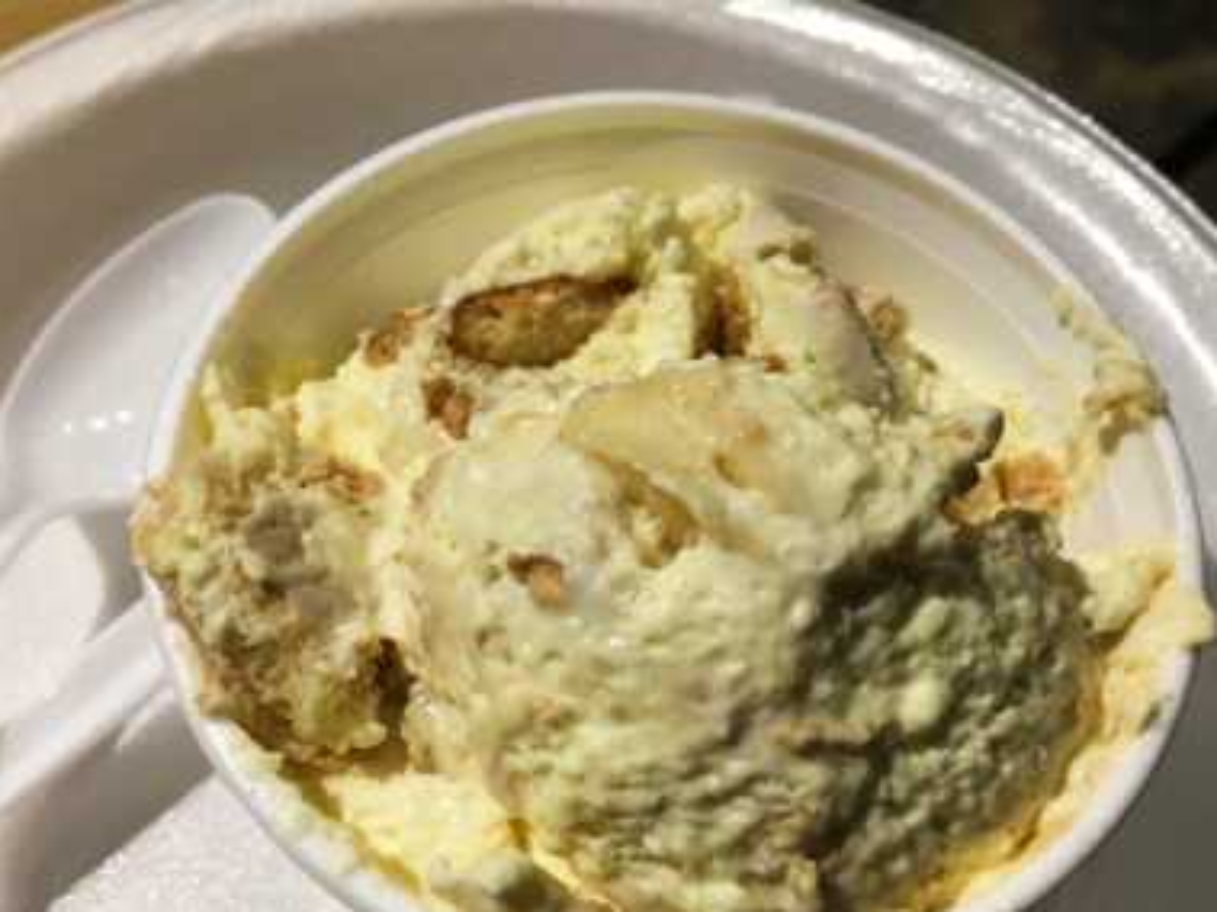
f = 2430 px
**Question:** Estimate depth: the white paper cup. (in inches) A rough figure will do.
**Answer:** approx. 9 inches

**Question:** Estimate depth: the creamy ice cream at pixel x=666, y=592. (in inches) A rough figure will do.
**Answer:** approx. 7 inches

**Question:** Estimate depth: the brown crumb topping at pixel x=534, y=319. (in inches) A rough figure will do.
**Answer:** approx. 9 inches

